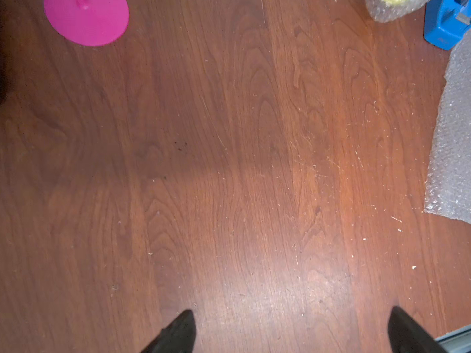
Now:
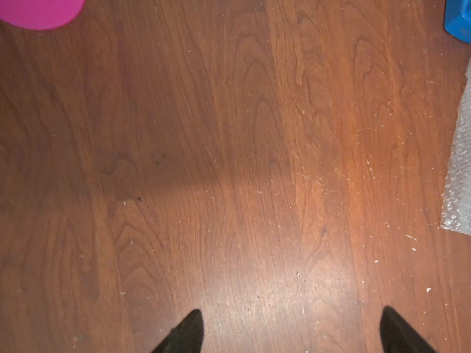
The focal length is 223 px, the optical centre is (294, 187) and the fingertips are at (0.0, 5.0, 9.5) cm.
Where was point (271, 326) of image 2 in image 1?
[271, 290]
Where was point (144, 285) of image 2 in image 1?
[167, 248]
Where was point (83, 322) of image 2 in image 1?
[119, 275]
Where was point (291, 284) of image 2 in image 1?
[289, 255]
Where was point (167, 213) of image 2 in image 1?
[186, 190]
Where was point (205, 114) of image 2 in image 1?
[218, 110]
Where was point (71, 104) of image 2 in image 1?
[115, 102]
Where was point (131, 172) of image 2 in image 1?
[159, 155]
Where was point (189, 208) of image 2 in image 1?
[204, 186]
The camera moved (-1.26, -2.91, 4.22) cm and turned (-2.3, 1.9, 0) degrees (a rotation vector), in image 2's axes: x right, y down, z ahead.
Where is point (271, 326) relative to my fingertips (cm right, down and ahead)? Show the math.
In image 1: (271, 290)
Lens distortion: small
Corrected for the turn = (271, 290) rotated by (2.3, -1.9, 0) degrees = (264, 280)
Disparity in y = 280 − 326 = -46 px
Pixels from centre = 280 − 187 = 93 px
Depth = (focal length × move down − pixels from centre × move ahead) / disparity = (223 × (-2.91) − 93 × 4.22) / (-46) = (-648.93 − 392.46) / (-46) = -1041.39 / (-46) = 22.6 cm
Right of the camera ≈ -2.4 cm
Down from the camera ≈ 13.2 cm
From the fingertips = (right, down, depth) − fingertips = (-2.4, 13.2, 22.6) − (0.0, 5.0, 9.5) = (-2.4, 8.2, 13.1) cm
Between the fingers? no
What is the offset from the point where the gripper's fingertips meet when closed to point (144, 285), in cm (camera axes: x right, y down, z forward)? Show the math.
In image 1: (167, 248)
Lens distortion: small
Corrected for the turn = (167, 248) rotated by (2.3, -1.9, 0) degrees = (158, 240)
Disparity in y = 240 − 285 = -45 px
Pixels from centre = 240 − 187 = 53 px
Depth = (focal length × move down − pixels from centre × move ahead) / disparity = (223 × (-2.91) − 53 × 4.22) / (-45) = (-648.93 − 223.66) / (-45) = -872.59 / (-45) = 19.4 cm
Right of the camera ≈ -13.1 cm
Down from the camera ≈ 8.0 cm
From the fingertips = (right, down, depth) − fingertips = (-13.1, 8.0, 19.4) − (0.0, 5.0, 9.5) = (-13.1, 3.0, 9.9) cm
Between the fingers? no
